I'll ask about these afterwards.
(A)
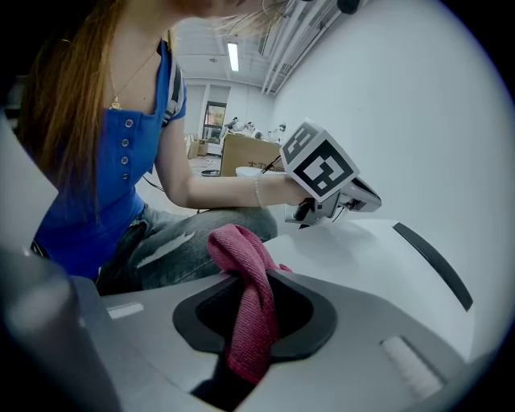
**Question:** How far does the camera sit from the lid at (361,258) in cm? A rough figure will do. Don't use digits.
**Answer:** fourteen centimetres

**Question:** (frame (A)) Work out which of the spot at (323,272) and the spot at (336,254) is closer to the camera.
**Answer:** the spot at (323,272)

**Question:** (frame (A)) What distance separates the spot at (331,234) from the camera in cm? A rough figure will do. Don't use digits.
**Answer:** twenty centimetres

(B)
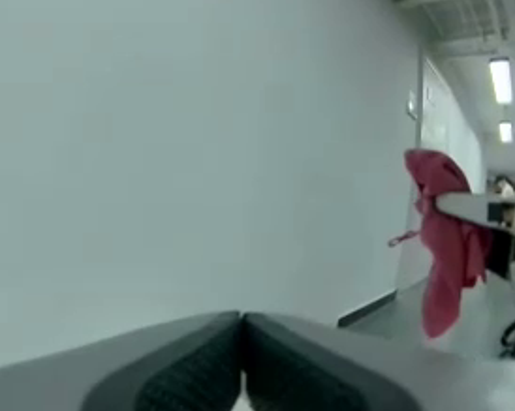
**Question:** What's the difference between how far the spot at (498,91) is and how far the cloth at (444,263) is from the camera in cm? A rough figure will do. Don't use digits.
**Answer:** two hundred forty-three centimetres

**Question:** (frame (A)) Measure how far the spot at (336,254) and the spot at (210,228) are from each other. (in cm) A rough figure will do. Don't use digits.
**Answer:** twenty centimetres

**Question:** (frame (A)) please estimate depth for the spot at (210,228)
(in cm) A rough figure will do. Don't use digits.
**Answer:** nineteen centimetres

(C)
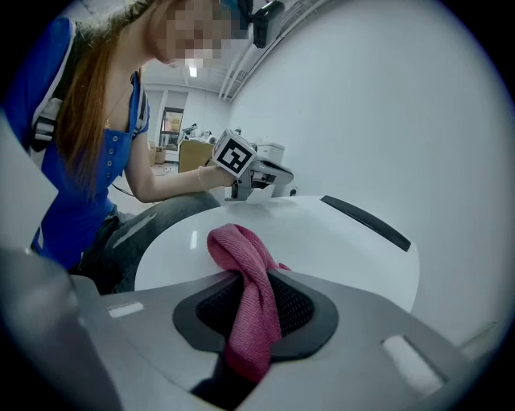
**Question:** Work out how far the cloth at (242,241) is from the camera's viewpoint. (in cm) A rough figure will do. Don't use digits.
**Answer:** ten centimetres

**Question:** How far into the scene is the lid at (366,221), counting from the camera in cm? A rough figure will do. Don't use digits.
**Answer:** twenty-five centimetres

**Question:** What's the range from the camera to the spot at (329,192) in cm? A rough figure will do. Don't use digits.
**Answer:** sixty centimetres

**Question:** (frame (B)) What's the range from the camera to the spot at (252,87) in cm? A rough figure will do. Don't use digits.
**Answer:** ninety-six centimetres

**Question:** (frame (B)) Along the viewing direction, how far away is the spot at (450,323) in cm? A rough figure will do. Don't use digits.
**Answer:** twenty-eight centimetres

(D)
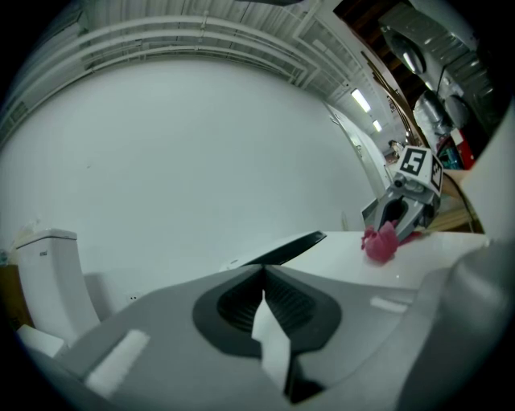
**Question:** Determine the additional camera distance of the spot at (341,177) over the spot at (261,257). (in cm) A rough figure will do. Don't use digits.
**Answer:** seventy-three centimetres

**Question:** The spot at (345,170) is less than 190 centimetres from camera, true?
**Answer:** yes

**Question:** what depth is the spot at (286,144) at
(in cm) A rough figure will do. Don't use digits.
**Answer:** seventy-nine centimetres

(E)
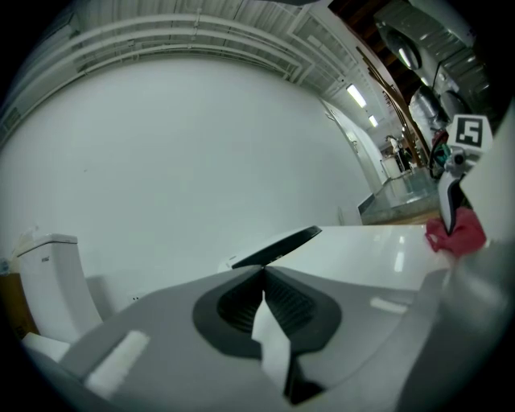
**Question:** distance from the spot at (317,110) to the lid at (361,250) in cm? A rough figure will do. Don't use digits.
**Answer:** two hundred ten centimetres

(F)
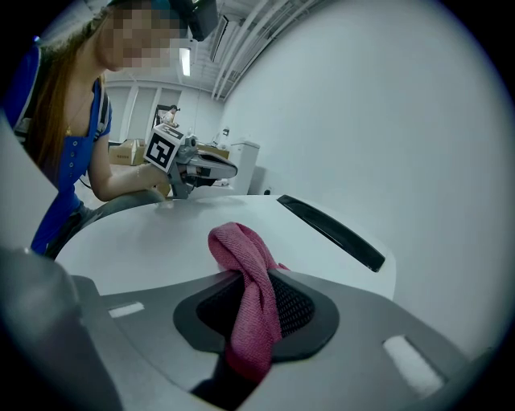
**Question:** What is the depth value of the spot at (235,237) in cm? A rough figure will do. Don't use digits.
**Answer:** ten centimetres

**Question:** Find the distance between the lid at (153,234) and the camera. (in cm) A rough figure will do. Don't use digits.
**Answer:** fifteen centimetres

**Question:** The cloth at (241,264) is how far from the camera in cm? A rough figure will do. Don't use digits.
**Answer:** ten centimetres

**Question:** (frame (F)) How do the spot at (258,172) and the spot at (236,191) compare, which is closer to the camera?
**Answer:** the spot at (236,191)

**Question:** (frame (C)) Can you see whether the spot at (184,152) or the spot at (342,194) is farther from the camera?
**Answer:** the spot at (184,152)

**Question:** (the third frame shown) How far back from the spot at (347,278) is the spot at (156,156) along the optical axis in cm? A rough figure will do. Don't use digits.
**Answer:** two hundred eighty-nine centimetres

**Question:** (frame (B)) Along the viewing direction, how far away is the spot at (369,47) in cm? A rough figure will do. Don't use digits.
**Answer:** one hundred fifty centimetres

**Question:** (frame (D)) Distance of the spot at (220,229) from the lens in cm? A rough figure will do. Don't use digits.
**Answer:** forty-six centimetres

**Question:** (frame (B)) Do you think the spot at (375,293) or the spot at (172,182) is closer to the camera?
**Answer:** the spot at (172,182)

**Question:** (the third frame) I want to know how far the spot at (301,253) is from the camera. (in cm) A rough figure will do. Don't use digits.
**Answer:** sixteen centimetres

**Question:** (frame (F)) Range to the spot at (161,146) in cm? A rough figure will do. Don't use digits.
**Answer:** eighteen centimetres

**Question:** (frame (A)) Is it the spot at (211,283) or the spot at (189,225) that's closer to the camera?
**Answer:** the spot at (211,283)

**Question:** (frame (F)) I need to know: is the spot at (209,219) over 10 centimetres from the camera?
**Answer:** yes

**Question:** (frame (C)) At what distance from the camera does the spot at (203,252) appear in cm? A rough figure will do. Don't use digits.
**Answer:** fourteen centimetres

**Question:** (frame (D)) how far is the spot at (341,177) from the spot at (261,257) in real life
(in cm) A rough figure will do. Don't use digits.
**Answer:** one hundred thirteen centimetres

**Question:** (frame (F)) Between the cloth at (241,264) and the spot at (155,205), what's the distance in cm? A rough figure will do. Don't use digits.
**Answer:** twenty-five centimetres

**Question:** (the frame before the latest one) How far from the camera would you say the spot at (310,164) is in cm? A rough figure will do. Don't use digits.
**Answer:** eighty-six centimetres

